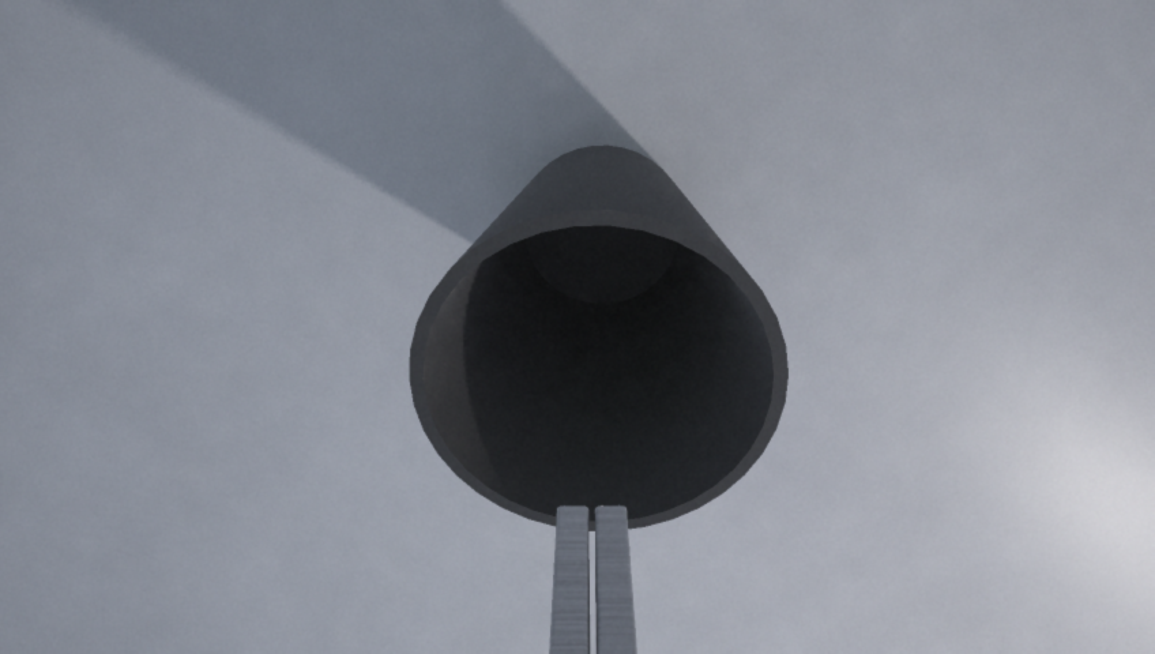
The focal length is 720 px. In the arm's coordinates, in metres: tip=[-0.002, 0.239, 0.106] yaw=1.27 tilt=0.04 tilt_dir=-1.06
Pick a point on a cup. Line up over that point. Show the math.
Cup: pixel (598, 350)
Where the gripper would land: (603, 188)
Offset right in the image ≈ -0.001 m
Offset up in the image ≈ -0.043 m
Image right, in the arm's axes = (cos(yaw), sin(yaw)) = (cos(1.27), sin(1.27)) = (0.296, 0.955)
Image up, in the arm's axes = (-sin(yaw), cos(yaw)) = (-0.955, 0.296)
Move = offset right × image right + offset up × image up = -0.001 × (0.296, 0.955) + (-0.043) × (-0.955, 0.296) = (0.041, -0.014) m
Goal = tip + move = (-0.002, 0.239) + (0.041, -0.014) = (0.039, 0.225) m
Length of the move = √(0.041² + (-0.014)²) = 0.043 m
Lined up before moving (within 0.02 m)? 0.043 ≥ 0.02, so no
